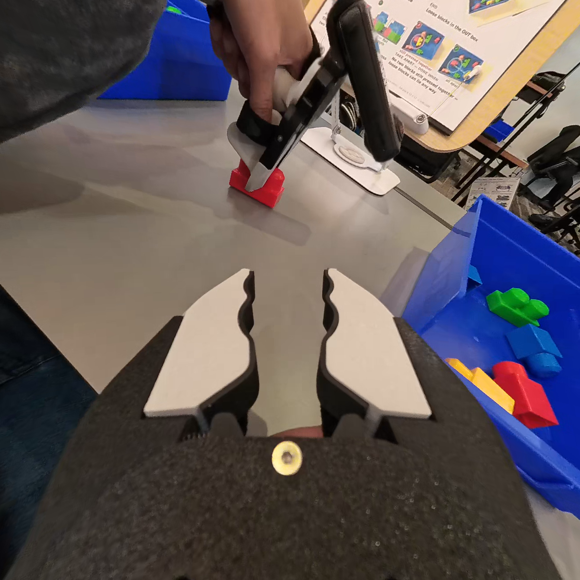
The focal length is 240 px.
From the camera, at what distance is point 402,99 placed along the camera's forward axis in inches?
13.85

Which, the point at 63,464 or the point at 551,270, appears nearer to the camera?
the point at 63,464

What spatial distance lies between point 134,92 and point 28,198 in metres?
0.25

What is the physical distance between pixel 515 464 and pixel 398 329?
0.20m

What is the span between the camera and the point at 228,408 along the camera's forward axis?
68mm

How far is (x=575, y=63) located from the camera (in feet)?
11.74

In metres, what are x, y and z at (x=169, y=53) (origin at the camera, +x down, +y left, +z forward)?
(-0.332, 0.169, 0.341)

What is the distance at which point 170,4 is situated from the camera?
440 millimetres

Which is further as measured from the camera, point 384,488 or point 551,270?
point 551,270

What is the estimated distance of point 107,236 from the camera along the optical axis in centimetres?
20.7

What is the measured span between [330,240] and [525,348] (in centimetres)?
27.7

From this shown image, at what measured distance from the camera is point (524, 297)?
1.099 feet

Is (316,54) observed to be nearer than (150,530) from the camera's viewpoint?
No

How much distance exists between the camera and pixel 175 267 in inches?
8.40

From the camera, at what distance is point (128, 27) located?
14.7 cm

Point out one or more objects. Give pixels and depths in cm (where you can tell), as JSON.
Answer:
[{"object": "red block", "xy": [269, 194], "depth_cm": 30.3}, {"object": "grey table", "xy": [125, 251], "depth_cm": 20.5}, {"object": "green block", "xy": [514, 306], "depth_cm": 34.2}, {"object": "blue bin", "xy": [445, 282]}, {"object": "yellow block", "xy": [483, 386]}, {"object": "instruction board", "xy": [455, 62], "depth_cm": 34.1}]

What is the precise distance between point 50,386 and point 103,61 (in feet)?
0.89

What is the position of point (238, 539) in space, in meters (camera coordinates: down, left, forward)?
(0.040, 0.008, 0.040)
